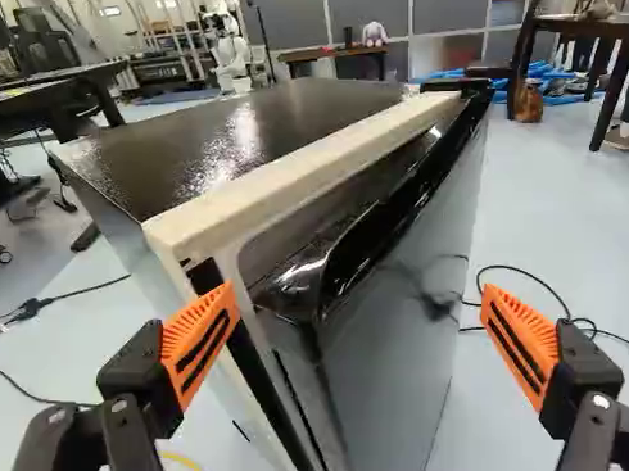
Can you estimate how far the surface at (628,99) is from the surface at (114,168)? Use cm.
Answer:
300.3 centimeters
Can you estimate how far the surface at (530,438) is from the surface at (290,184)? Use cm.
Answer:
87.9 centimeters
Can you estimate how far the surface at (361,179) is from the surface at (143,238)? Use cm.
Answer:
19.1 centimeters
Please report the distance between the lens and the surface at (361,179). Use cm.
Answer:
30.5 centimeters
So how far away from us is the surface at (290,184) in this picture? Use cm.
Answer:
24.9 centimeters
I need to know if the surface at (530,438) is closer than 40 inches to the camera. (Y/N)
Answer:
Y
